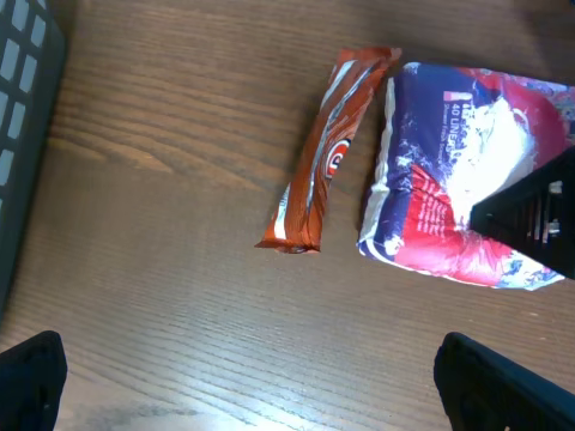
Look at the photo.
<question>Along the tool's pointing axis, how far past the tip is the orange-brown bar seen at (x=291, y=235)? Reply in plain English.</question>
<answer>The approach-axis offset between the TCP and the orange-brown bar is 16.5 centimeters.</answer>
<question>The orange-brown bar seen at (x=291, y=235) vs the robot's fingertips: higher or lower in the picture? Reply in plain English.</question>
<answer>The orange-brown bar seen at (x=291, y=235) is higher in the picture.</answer>
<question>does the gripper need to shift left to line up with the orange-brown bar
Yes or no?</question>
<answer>no</answer>
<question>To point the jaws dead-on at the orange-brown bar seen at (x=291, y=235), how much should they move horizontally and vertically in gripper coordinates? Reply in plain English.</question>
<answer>In the end effector's frame, pointing the fingers straight at the orange-brown bar seen at (x=291, y=235) calls for a shift of 3.0 centimeters right and 5.7 centimeters down.</answer>
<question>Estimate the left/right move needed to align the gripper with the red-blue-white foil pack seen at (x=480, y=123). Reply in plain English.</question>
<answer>Relative to the jaws, the side-to-side position of the red-blue-white foil pack is 14.6 centimeters right.</answer>
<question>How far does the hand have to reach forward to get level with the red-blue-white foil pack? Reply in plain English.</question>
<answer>Along the gripper's pointing direction, the red-blue-white foil pack lies ahead of the fingertips by 17.3 centimeters.</answer>
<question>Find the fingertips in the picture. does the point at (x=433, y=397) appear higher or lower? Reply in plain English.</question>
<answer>In the picture, the point at (x=433, y=397) appears lower than the fingertips.</answer>
